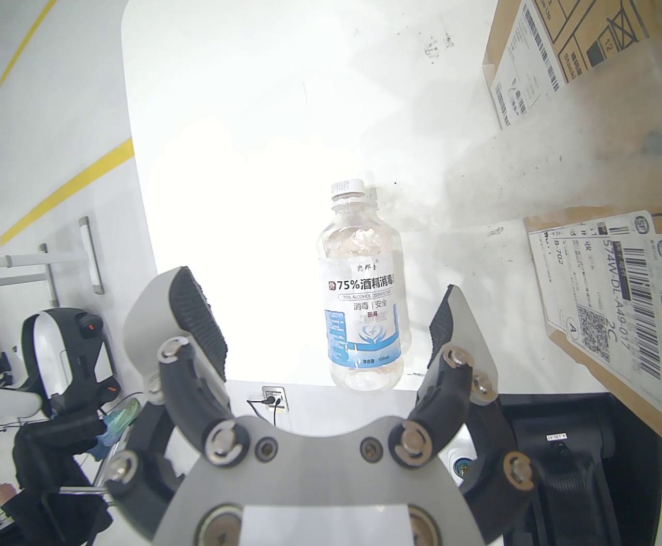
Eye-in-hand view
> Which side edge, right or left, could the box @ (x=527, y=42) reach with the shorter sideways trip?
right
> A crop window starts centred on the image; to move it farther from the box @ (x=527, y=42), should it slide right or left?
left
